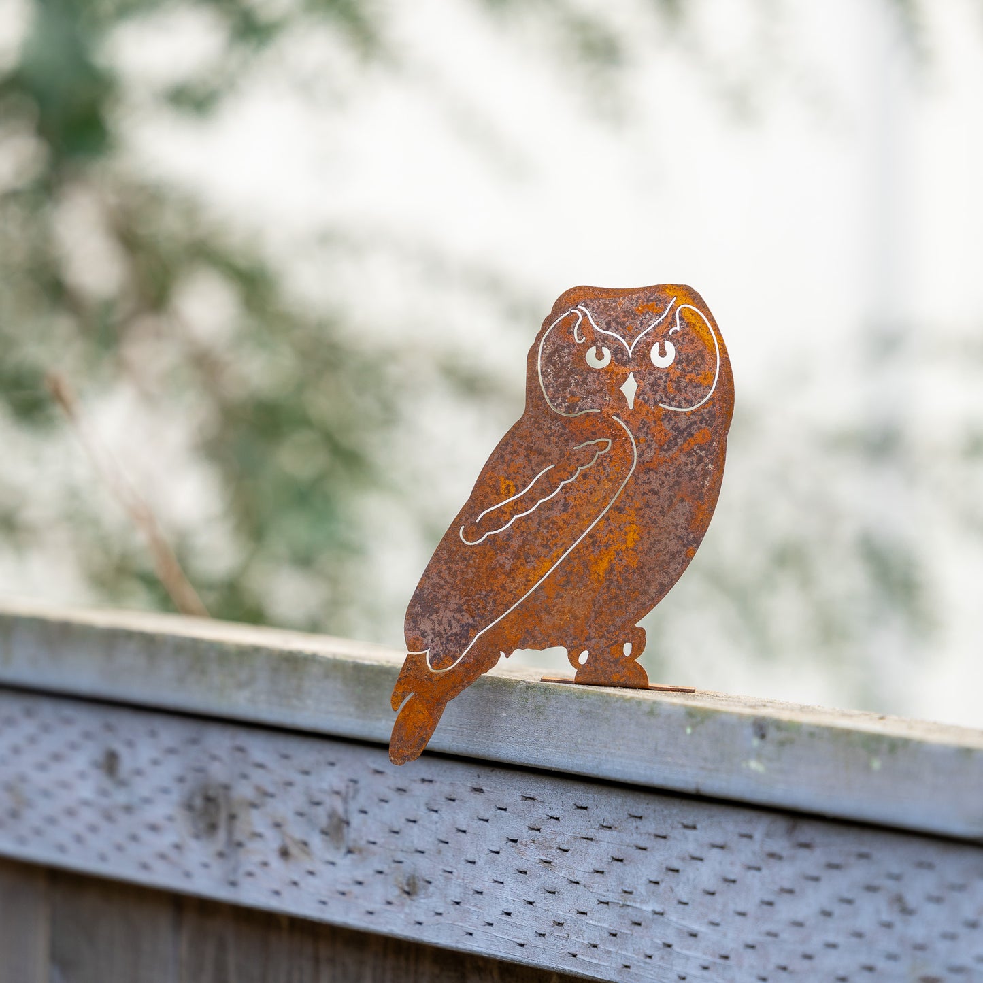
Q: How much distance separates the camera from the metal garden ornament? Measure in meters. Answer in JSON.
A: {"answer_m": 0.713}
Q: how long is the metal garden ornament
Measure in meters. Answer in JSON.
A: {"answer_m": 0.248}
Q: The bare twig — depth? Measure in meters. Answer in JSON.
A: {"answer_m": 1.001}
